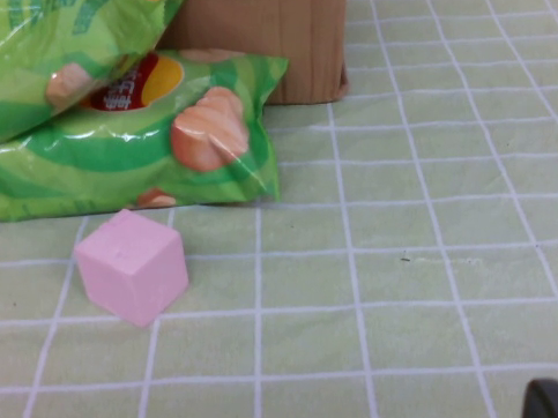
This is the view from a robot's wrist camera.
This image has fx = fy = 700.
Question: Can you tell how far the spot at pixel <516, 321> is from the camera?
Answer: 322 mm

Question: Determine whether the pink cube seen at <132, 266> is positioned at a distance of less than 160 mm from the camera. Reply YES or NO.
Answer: NO

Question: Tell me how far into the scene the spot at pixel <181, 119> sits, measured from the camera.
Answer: 358 mm

